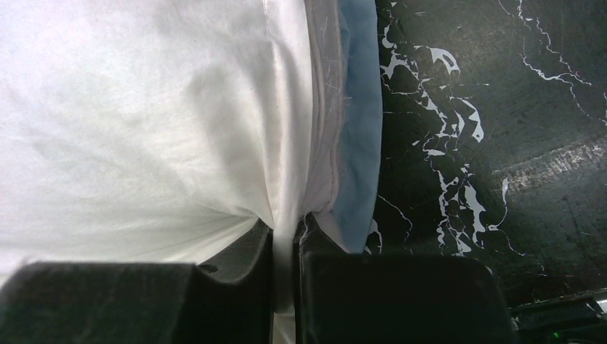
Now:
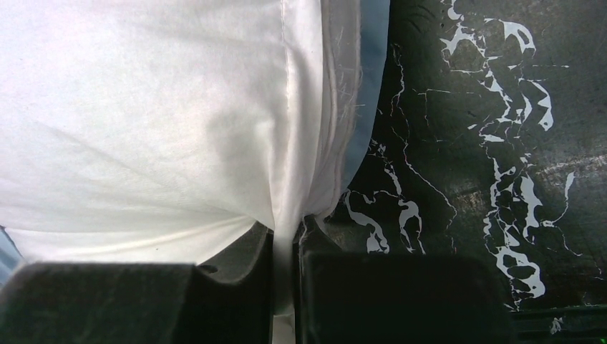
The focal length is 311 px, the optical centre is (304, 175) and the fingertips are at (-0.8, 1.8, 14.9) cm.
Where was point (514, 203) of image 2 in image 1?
[461, 211]
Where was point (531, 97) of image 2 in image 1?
[462, 113]
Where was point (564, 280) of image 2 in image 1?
[514, 280]
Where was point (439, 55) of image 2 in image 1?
[379, 80]
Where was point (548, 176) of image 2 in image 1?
[486, 183]
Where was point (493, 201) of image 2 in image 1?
[443, 210]
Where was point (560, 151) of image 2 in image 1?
[493, 160]
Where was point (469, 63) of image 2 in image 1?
[406, 86]
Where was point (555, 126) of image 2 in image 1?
[486, 137]
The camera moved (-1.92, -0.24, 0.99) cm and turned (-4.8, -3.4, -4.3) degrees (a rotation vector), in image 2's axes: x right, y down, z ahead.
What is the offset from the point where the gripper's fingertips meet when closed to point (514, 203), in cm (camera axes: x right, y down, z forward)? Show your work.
Match in image 1: (461, 211)
Lens distortion: small
With the camera's turn undone = (461, 211) rotated by (4.8, 3.4, 4.3) degrees = (481, 198)
Shift in x = 481 - 514 = -33 px
Pixels from centre = 481 - 304 = 177 px
Depth = (focal length × move right - pixels from centre × move ahead) / shift = (311 × (-1.92) - 177 × 0.99) / (-33) = (-597.12 - 175.23) / (-33) = -772.35 / (-33) = 23.4 cm
Right of the camera ≈ 16.0 cm
Down from the camera ≈ 2.1 cm
From the fingertips = (right, down, depth) - fingertips = (16.0, 2.1, 23.4) - (-0.8, 1.8, 14.9) = (16.8, 0.3, 8.5) cm
Is that point where the fingertips would close? no
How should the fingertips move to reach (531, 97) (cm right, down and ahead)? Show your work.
Match in image 1: (462, 113)
Lens distortion: small
With the camera's turn undone = (462, 113) rotated by (4.8, 3.4, 4.3) degrees = (495, 96)
Shift in x = 495 - 531 = -36 px
Pixels from centre = 495 - 304 = 191 px
Depth = (focal length × move right - pixels from centre × move ahead) / shift = (311 × (-1.92) - 191 × 0.99) / (-36) = (-597.12 - 189.09) / (-36) = -786.21 / (-36) = 21.8 cm
Right of the camera ≈ 16.2 cm
Down from the camera ≈ -5.5 cm
From the fingertips = (right, down, depth) - fingertips = (16.2, -5.5, 21.8) - (-0.8, 1.8, 14.9) = (17.0, -7.3, 6.9) cm
Is that point where the fingertips would close? no
